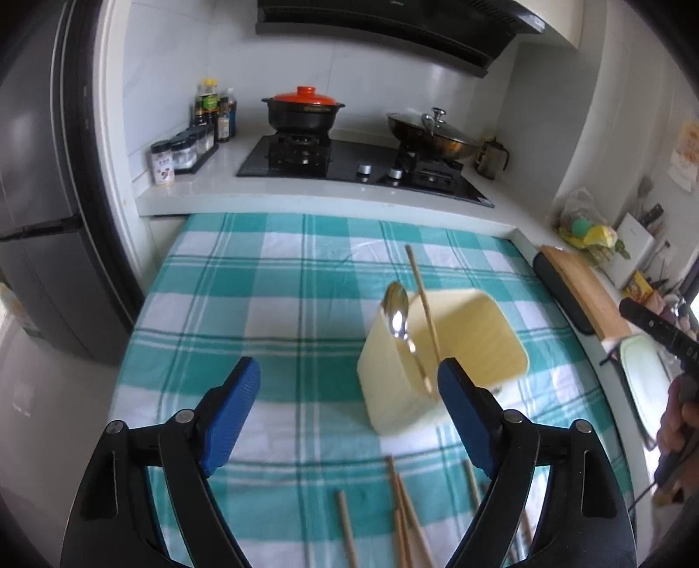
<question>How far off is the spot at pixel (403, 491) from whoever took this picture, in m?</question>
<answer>0.240 m</answer>
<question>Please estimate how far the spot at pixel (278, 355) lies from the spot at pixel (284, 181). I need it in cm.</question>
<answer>42.6 cm</answer>
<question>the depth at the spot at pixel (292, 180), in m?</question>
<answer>0.610 m</answer>
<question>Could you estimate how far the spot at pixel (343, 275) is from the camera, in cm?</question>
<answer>48.0 cm</answer>
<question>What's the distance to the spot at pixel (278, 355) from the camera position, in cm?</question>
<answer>34.9 cm</answer>
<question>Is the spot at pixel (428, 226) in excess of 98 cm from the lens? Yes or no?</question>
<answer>no</answer>
